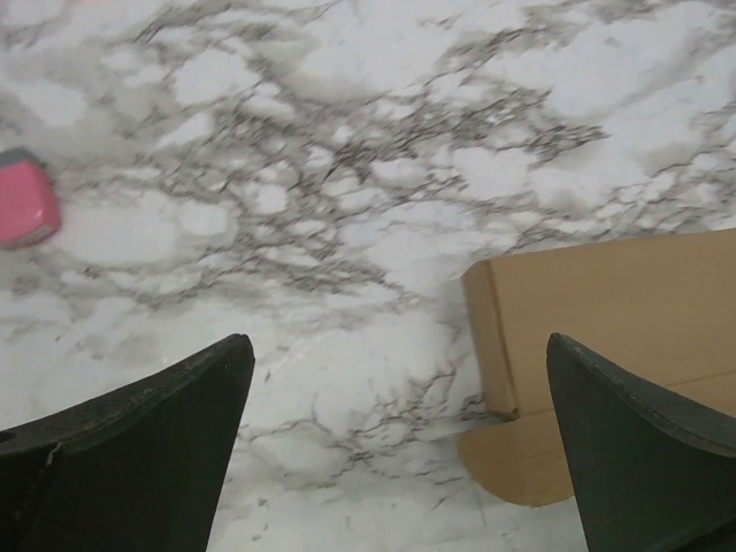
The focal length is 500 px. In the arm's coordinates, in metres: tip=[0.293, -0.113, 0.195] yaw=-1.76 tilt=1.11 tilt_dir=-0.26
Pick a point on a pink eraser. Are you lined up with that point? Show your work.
Pink eraser: at (2, 186)
Where the gripper would land, going straight down: (368, 375)
Offset right in the picture ~ -0.219 m
Offset up in the picture ~ 0.107 m
Picture right, in the arm's axes = (cos(yaw), sin(yaw)) = (cos(-1.76), sin(-1.76)) = (-0.188, -0.982)
Picture up, in the arm's axes = (-sin(yaw), cos(yaw)) = (0.982, -0.188)
Move = offset right * picture right + offset up * picture up = -0.219 * (-0.188, -0.982) + 0.107 * (0.982, -0.188) = (0.146, 0.195) m
Target = tip + move = (0.293, -0.113) + (0.146, 0.195) = (0.439, 0.082) m
Distance to move = sqrt(0.146**2 + 0.195**2) = 0.244 m
Lined up (within 0.02 m)? 0.244 >= 0.02, so no
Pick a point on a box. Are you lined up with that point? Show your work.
Box: at (652, 298)
Where the gripper would land, going straight down: (368, 375)
Offset right in the picture ~ 0.170 m
Offset up in the picture ~ 0.044 m
Picture right, in the arm's axes = (cos(yaw), sin(yaw)) = (cos(-1.76), sin(-1.76)) = (-0.188, -0.982)
Picture up, in the arm's axes = (-sin(yaw), cos(yaw)) = (0.982, -0.188)
Move = offset right * picture right + offset up * picture up = 0.170 * (-0.188, -0.982) + 0.044 * (0.982, -0.188) = (0.011, -0.175) m
Target = tip + move = (0.293, -0.113) + (0.011, -0.175) = (0.304, -0.288) m
Distance to move = sqrt(0.011**2 + (-0.175)**2) = 0.175 m
Lined up (within 0.02 m)? 0.175 >= 0.02, so no
